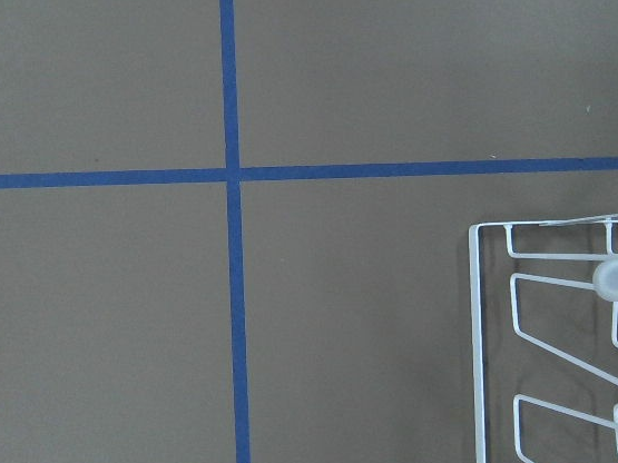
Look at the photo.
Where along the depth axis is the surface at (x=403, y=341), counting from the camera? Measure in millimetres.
That's 386 mm.
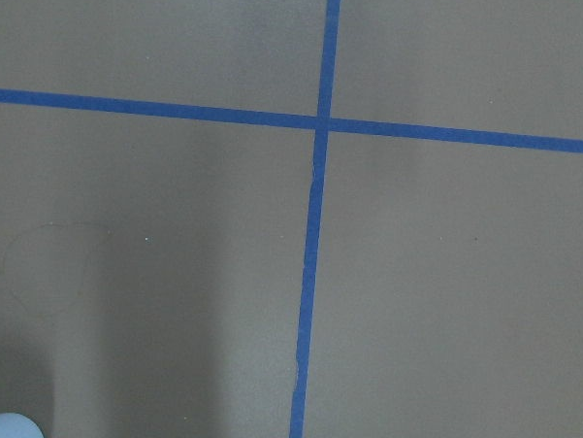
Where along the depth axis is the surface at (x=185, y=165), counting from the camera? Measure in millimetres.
That's 337 mm.
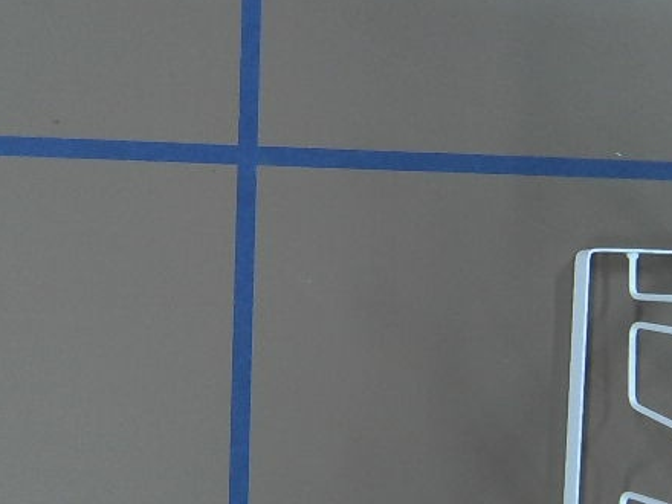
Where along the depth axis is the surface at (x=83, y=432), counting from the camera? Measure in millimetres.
That's 356 mm.
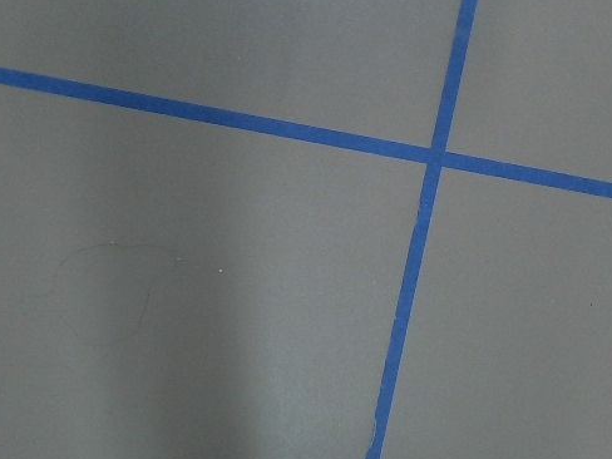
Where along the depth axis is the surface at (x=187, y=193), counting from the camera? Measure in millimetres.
That's 377 mm.
